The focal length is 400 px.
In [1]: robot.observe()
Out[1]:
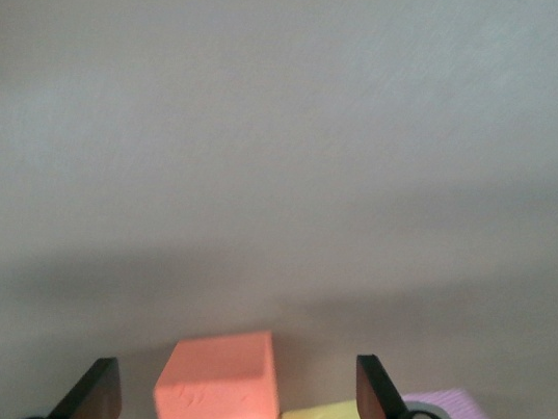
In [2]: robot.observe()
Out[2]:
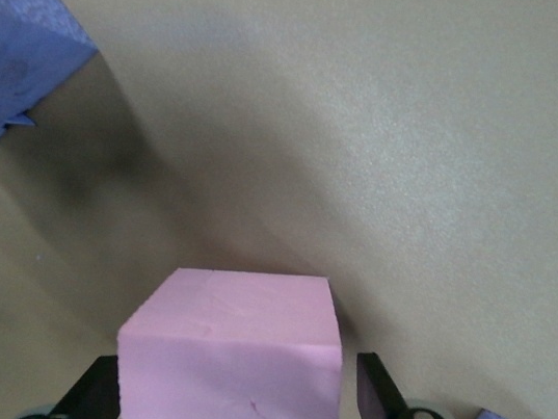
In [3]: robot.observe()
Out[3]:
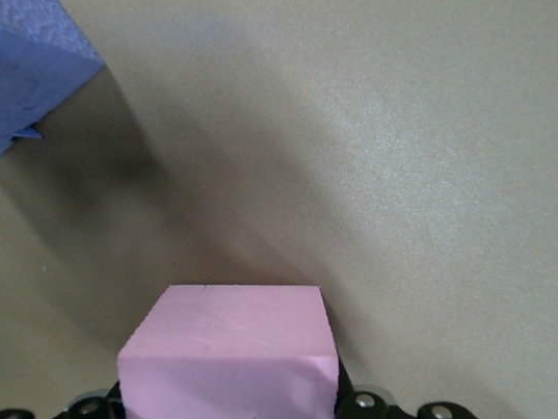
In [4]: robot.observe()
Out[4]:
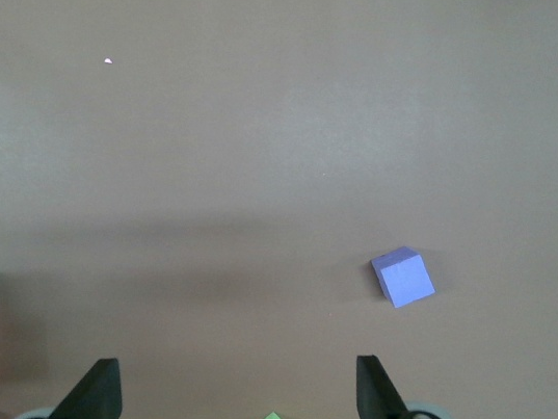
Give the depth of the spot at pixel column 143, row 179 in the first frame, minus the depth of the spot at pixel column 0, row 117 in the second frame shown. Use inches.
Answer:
4.3 inches.
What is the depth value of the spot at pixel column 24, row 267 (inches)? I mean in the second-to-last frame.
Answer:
6.6 inches.
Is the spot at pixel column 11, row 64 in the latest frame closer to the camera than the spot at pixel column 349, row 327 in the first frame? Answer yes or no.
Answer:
No.
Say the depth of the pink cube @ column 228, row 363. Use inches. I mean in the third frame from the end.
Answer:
4.2 inches.
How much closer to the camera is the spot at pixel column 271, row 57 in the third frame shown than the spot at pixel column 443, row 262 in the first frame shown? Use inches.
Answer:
4.5 inches.
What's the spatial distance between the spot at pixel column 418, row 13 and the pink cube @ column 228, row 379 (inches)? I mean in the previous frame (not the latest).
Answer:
5.5 inches.
